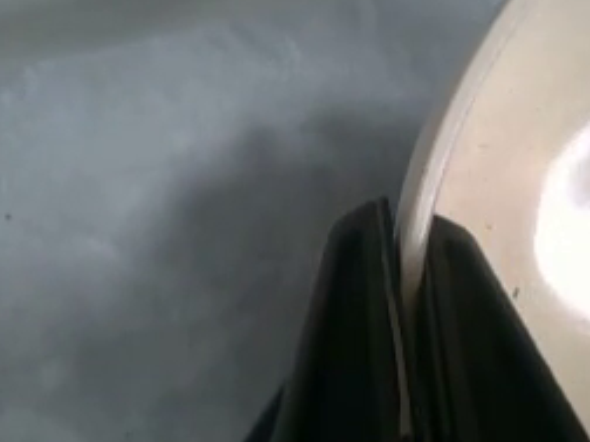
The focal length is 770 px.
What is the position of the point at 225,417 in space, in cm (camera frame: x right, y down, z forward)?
(-6.2, 17.7, 68.1)

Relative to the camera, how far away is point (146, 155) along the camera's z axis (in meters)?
0.665

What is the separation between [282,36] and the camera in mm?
667

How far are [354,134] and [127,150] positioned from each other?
0.195m

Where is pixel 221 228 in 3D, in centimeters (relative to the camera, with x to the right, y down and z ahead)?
(-6.4, 0.7, 67.0)

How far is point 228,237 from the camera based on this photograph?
671 millimetres

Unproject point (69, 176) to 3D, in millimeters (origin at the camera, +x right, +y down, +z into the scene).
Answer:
(-191, -37, 662)

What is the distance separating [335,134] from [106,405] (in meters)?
0.312

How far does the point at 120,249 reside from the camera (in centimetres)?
66.6

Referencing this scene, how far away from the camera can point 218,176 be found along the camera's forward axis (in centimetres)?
66.8

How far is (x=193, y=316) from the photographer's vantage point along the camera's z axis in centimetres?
67.2

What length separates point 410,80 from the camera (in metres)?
0.673

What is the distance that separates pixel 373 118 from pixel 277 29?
0.112 meters

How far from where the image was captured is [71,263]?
665mm

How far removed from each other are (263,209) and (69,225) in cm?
16.6

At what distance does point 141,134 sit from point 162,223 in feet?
0.254

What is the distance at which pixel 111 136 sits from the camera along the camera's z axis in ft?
2.175

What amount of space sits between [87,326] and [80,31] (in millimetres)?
262
